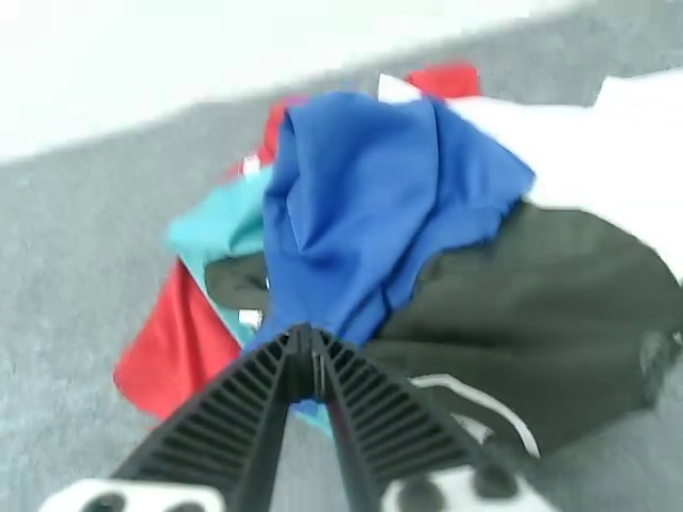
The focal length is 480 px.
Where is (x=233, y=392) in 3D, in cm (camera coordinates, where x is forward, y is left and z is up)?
(10.3, 2.3, -2.9)

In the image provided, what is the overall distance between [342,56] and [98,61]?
9.19 inches

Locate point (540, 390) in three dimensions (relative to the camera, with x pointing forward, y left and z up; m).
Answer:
(0.232, -0.096, -0.064)

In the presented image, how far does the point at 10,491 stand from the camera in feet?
1.006

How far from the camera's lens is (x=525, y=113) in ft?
1.341

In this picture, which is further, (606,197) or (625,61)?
(625,61)

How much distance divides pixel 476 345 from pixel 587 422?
0.062 m

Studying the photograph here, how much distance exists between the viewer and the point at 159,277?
380 mm

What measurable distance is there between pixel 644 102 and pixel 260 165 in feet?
1.059

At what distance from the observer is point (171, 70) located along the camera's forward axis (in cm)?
47.7

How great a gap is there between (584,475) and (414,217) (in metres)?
0.169

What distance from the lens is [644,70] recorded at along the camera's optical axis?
41.7 centimetres

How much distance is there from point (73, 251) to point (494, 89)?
0.396m

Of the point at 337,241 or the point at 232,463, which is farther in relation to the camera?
the point at 337,241

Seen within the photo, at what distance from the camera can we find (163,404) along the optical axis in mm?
305

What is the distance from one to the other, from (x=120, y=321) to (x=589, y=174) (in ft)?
1.209

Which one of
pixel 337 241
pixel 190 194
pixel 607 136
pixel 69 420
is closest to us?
pixel 337 241

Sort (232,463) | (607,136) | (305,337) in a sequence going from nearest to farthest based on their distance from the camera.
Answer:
(232,463) < (305,337) < (607,136)

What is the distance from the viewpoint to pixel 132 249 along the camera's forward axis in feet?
1.317

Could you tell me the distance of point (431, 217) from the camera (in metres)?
0.308

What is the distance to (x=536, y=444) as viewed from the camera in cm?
23.3

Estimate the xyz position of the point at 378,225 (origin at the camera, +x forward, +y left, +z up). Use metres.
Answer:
(0.295, -0.024, 0.019)

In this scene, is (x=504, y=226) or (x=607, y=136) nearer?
(x=504, y=226)
